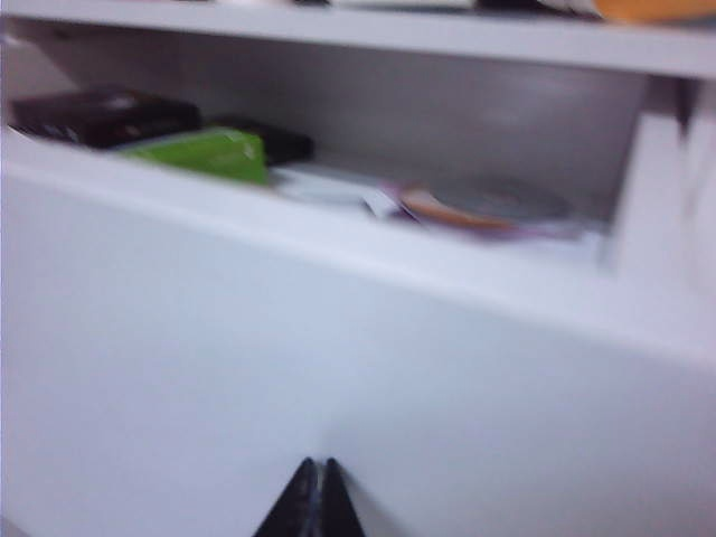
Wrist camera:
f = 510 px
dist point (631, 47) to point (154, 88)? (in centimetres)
52.7
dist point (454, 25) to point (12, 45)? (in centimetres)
42.6
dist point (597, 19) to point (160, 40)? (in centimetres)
48.1
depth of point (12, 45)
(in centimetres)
46.9
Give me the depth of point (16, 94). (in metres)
0.480
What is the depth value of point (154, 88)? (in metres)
0.603
